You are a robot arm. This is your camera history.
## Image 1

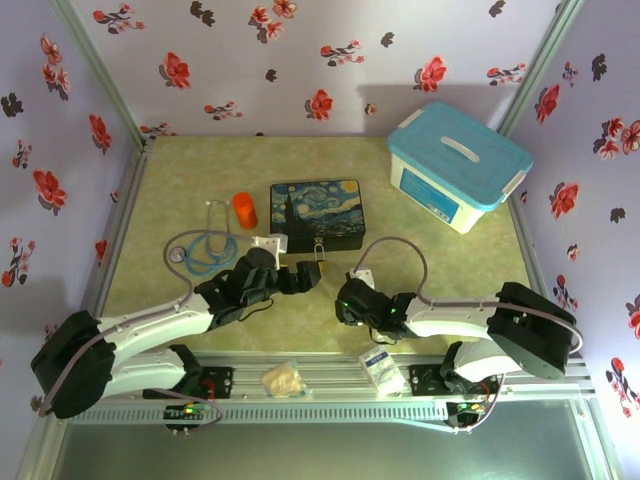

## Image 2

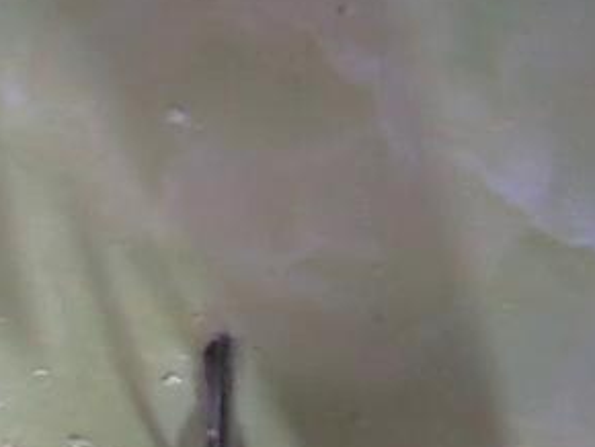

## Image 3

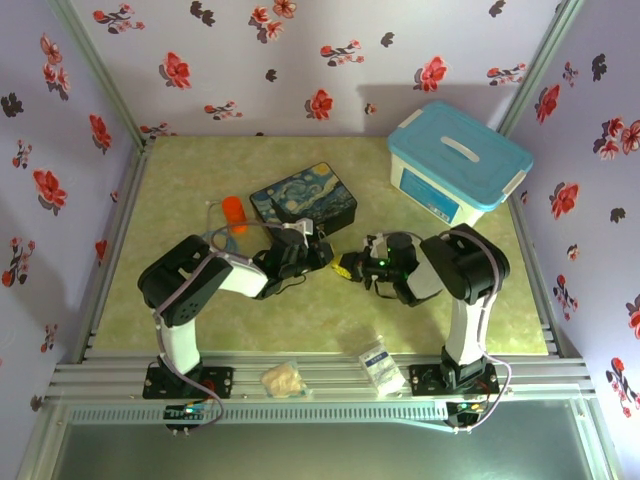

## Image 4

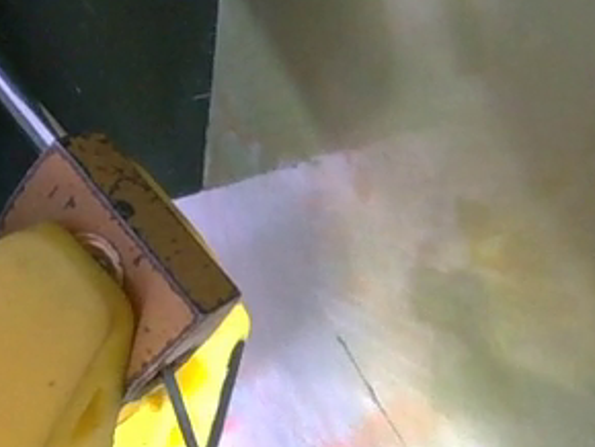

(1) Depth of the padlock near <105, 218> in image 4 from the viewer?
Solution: 85 millimetres
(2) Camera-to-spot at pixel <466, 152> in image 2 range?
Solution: 102 millimetres
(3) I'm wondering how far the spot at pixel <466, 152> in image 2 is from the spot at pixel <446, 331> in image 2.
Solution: 22 millimetres
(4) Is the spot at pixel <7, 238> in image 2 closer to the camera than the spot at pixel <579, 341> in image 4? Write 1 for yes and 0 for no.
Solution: 0
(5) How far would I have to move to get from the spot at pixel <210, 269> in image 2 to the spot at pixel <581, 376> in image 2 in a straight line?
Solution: 47 millimetres
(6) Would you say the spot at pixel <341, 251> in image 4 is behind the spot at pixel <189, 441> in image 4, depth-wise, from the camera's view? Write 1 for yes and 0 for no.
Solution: 1
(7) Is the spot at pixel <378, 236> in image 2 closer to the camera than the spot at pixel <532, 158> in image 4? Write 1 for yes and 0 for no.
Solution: 0
